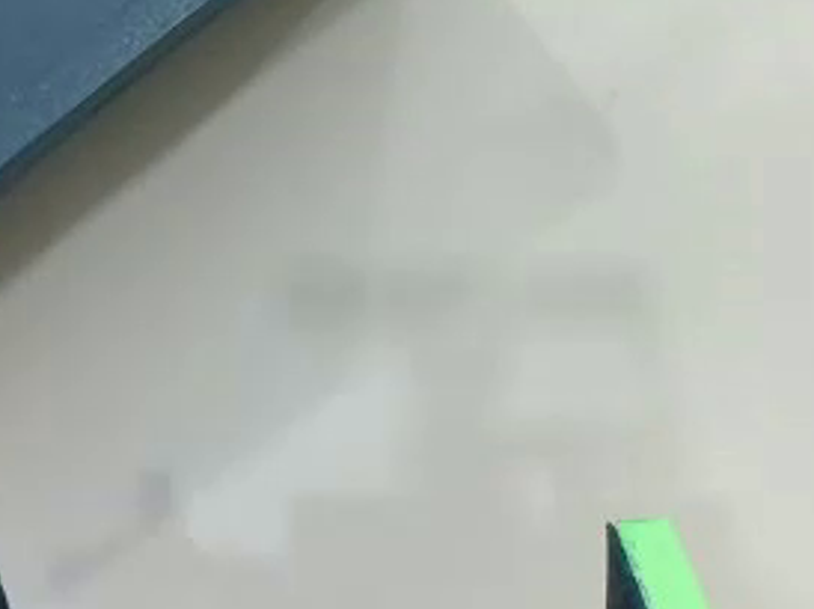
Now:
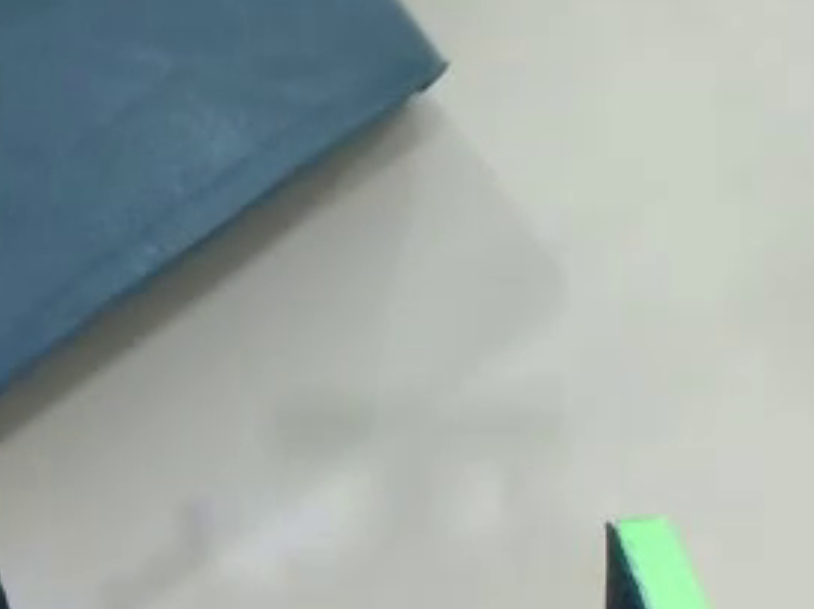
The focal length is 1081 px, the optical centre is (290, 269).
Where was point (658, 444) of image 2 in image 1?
[745, 353]
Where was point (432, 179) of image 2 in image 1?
[434, 11]
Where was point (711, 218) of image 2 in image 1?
[803, 54]
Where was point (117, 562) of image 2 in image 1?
[46, 527]
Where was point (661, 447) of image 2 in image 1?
[749, 357]
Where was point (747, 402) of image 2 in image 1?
out of view
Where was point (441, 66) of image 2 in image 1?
out of view
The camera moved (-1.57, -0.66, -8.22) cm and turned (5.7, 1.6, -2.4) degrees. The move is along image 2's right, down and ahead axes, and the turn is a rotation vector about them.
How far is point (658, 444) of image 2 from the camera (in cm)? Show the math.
In image 1: (745, 353)
Lens distortion: too large to triangulate
Estimated depth ≈ 31.7 cm
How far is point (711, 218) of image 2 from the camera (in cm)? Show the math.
In image 1: (803, 54)
Lens distortion: too large to triangulate
Estimated depth ≈ 32.7 cm
